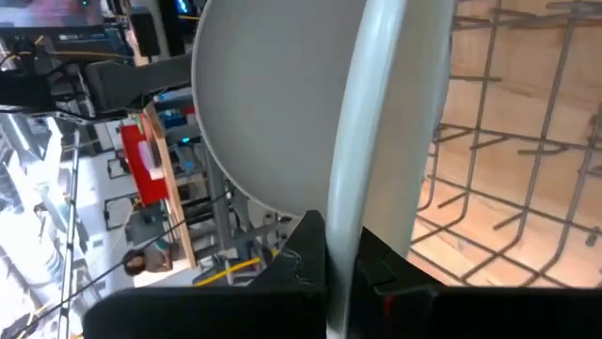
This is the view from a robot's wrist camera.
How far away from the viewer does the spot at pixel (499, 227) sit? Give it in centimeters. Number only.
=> 35.2
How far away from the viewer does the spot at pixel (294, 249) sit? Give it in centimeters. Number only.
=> 7.5
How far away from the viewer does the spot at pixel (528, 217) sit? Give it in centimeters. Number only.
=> 32.2
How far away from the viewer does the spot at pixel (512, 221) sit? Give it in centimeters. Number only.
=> 33.8
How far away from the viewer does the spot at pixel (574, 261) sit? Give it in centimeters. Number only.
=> 29.6
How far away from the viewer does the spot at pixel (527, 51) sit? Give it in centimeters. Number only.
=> 28.4
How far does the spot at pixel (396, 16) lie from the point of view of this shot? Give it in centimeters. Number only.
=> 6.5
